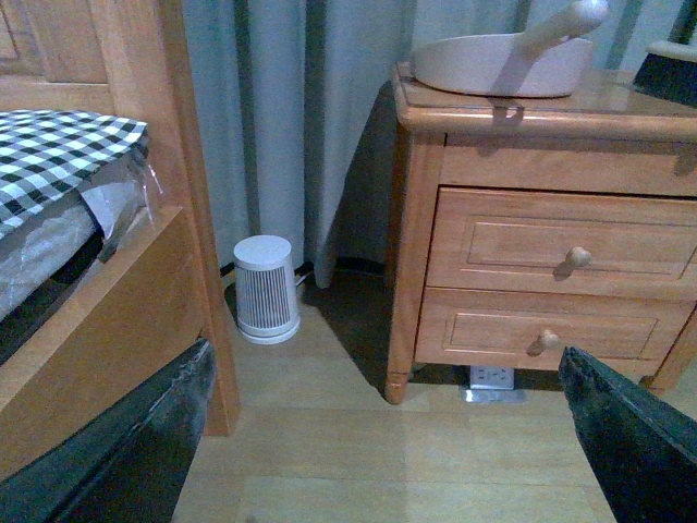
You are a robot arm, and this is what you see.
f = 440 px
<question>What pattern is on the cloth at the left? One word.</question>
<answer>Checkered</answer>
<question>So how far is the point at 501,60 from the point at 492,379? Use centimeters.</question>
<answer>54</answer>
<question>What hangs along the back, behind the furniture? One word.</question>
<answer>Curtain</answer>
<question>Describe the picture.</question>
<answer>A wooden cabinet with round knobs and a large pale bowl-like object on top stands on a pale floor near a ribbed white cylinder, with blue curtains behind, a wooden frame holding checked cloth at the left, and dark gripper fingers at both sides.</answer>
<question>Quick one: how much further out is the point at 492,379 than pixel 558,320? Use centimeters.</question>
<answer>16</answer>
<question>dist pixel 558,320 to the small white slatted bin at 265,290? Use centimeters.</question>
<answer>52</answer>
